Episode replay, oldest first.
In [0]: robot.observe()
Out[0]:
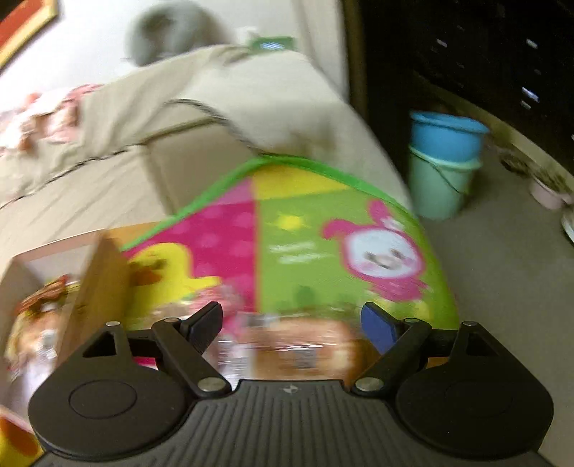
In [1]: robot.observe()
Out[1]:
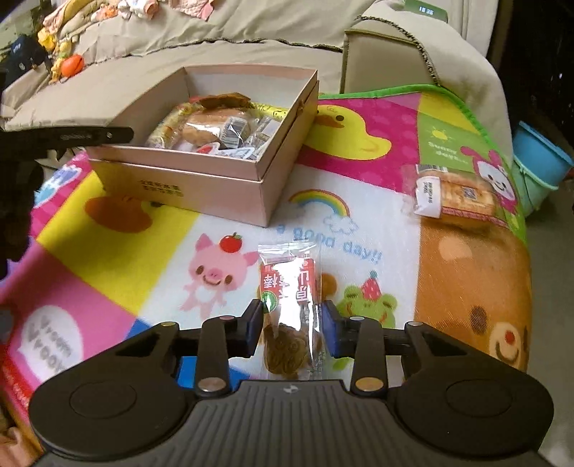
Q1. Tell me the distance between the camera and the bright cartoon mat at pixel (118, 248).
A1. 22.0 cm.

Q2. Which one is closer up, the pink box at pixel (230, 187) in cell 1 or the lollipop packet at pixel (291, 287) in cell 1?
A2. The lollipop packet.

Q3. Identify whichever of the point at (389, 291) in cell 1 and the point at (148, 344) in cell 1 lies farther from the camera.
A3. The point at (389, 291) in cell 1.

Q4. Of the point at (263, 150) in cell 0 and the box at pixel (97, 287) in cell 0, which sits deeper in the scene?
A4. The point at (263, 150) in cell 0.

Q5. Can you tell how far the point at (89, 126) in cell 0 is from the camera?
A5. 76.4 cm.

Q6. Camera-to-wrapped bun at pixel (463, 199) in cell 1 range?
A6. 21.1 cm.

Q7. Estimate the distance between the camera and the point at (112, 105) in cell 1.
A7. 61.3 cm.

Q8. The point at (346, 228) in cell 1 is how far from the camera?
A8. 23.4 cm.

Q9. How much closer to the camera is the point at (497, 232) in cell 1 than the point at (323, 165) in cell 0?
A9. 8.3 cm.

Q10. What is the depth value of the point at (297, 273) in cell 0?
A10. 24.7 cm.

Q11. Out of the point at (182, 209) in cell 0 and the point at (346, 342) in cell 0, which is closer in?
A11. The point at (346, 342) in cell 0.

